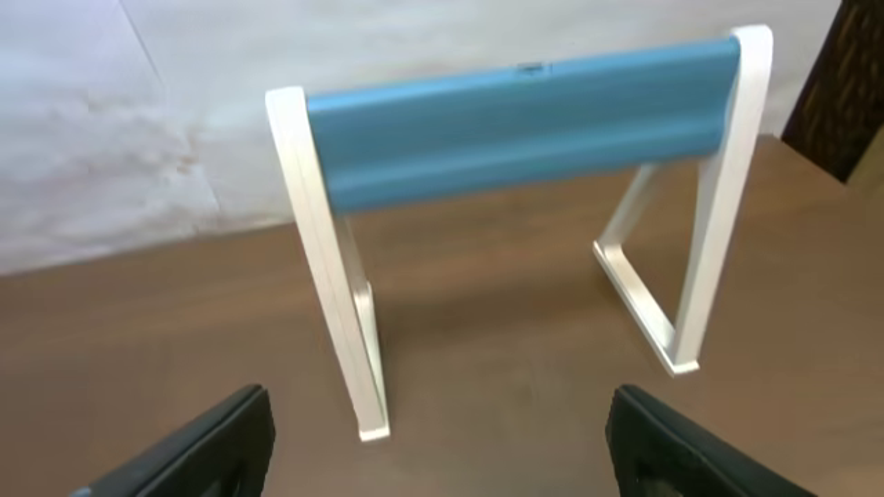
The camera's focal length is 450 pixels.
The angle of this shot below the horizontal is 46 deg.
